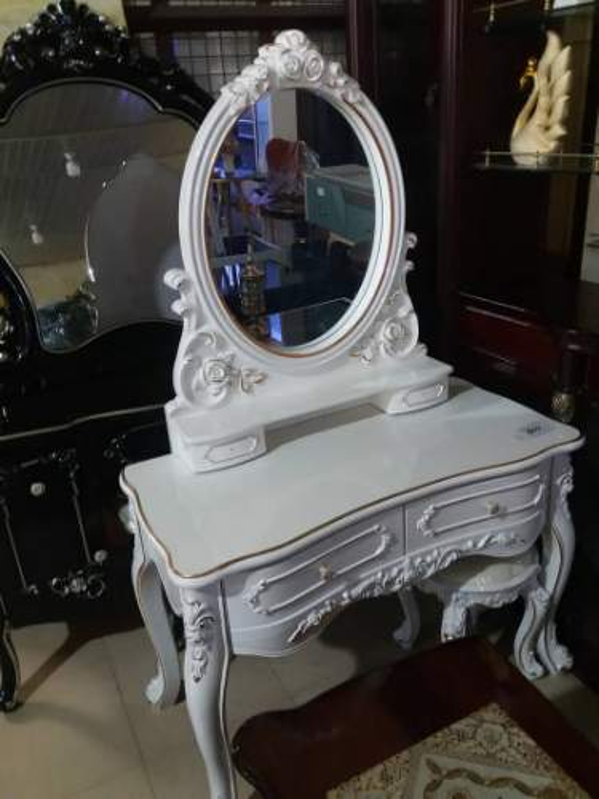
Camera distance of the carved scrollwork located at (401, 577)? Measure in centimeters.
Depth: 214.1 cm.
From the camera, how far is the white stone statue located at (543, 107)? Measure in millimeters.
I'd say 2421 mm.
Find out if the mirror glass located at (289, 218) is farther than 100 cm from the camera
yes
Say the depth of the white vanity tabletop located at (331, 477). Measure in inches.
83.9 in or so.
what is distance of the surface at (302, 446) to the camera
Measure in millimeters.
Close to 2256 mm.
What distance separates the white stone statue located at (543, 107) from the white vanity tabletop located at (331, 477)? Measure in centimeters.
Just about 104.6 cm.
